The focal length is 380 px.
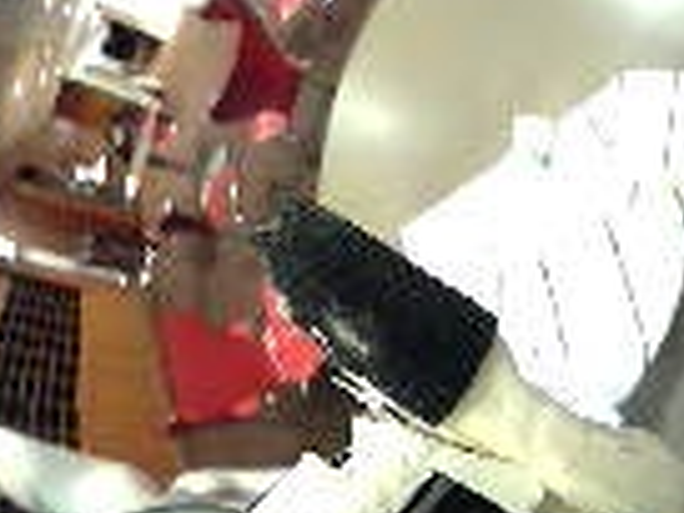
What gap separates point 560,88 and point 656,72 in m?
0.113

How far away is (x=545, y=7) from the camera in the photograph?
38.7 cm

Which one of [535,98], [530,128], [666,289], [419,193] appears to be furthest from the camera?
[419,193]

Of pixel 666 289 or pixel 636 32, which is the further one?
pixel 636 32

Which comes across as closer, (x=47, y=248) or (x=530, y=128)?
(x=530, y=128)

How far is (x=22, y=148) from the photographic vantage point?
476.9 centimetres

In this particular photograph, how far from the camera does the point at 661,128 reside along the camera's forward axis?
29.0cm

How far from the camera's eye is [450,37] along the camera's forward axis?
0.520 meters

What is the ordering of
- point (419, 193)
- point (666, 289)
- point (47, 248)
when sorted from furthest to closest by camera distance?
1. point (47, 248)
2. point (419, 193)
3. point (666, 289)

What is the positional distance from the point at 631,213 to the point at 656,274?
4.8cm

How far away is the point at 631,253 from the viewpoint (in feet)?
0.799

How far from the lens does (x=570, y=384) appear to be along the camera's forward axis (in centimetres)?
27.7

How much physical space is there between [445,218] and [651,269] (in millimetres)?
283

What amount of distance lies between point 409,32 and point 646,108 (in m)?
0.435

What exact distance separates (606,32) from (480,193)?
0.801 ft

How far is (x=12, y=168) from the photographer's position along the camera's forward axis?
4.760 metres

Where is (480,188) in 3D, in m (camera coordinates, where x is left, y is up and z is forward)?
(-0.171, 0.077, 0.458)

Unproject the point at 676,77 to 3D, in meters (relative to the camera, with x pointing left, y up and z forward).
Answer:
(-0.333, 0.144, 0.272)

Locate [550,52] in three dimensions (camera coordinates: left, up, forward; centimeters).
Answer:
(-26.1, 23.0, 38.6)

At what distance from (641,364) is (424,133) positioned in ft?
1.373

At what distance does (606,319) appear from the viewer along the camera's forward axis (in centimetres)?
25.8

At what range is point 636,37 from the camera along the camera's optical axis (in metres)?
0.302
